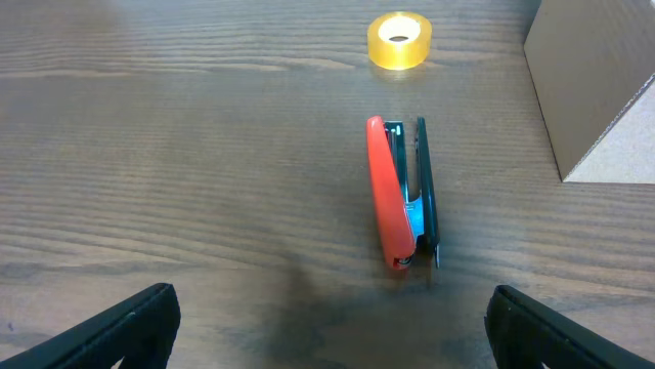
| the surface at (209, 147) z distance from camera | 259 millimeters |
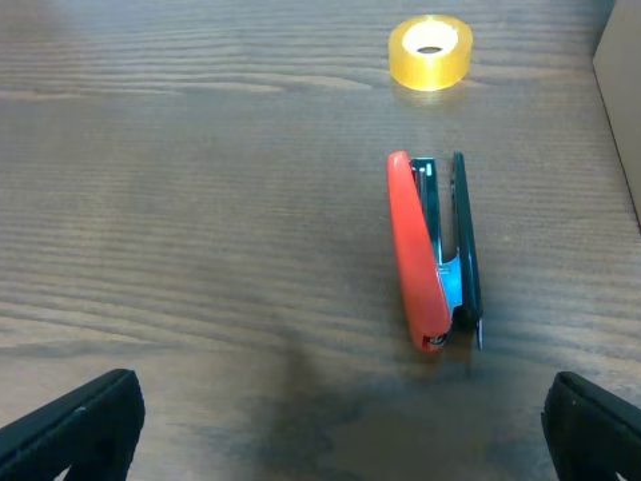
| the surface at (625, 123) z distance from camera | 216 millimeters |
